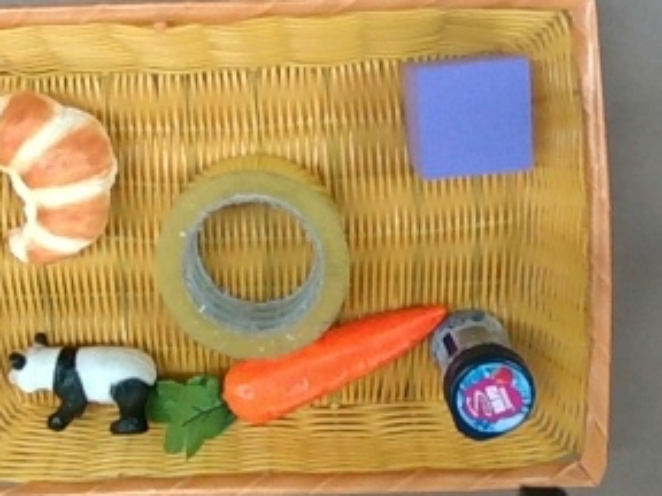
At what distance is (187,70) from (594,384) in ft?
0.98

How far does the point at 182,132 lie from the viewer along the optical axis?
53.7 cm

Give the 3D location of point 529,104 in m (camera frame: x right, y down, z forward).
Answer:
(0.106, -0.077, 0.475)

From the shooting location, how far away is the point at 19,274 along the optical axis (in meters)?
0.55

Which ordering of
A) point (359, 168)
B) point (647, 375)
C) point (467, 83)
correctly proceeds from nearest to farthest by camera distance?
point (467, 83) → point (359, 168) → point (647, 375)

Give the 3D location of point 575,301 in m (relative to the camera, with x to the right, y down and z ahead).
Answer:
(0.139, 0.030, 0.514)

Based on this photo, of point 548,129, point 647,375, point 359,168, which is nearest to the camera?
point 548,129

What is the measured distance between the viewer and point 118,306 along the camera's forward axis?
0.56 m

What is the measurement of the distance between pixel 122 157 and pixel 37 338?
12.6 cm

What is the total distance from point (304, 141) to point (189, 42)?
3.65 inches

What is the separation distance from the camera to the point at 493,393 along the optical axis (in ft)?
1.59

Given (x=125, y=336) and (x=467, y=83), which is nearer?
(x=467, y=83)

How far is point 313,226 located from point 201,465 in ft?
0.53

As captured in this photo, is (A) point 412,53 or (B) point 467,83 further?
(A) point 412,53

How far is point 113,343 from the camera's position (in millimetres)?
564

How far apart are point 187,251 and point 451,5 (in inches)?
7.89

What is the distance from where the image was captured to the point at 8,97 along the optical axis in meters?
0.50

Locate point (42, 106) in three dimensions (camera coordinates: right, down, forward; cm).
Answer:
(-16.4, -8.0, 49.7)

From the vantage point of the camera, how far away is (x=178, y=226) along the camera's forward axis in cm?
50.0

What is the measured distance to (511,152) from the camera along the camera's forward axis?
0.48 m

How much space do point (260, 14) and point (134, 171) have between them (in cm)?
13.6

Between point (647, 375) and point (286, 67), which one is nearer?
point (286, 67)

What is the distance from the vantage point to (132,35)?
1.596ft
